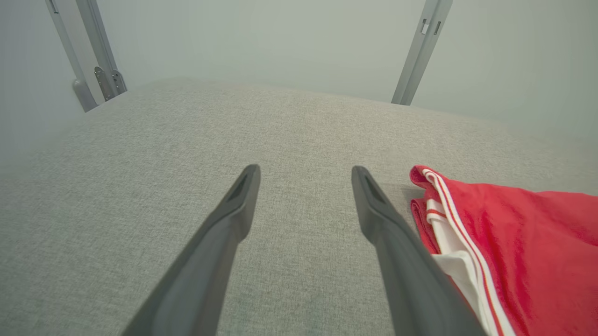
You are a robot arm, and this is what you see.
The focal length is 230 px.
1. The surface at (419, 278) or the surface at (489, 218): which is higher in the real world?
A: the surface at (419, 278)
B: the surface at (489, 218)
A
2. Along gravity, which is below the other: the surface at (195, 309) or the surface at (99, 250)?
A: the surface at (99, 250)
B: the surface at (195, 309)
A
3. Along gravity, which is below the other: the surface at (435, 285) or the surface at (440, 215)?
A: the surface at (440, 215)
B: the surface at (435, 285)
A
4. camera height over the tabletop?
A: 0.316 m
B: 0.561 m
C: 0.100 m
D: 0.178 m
D
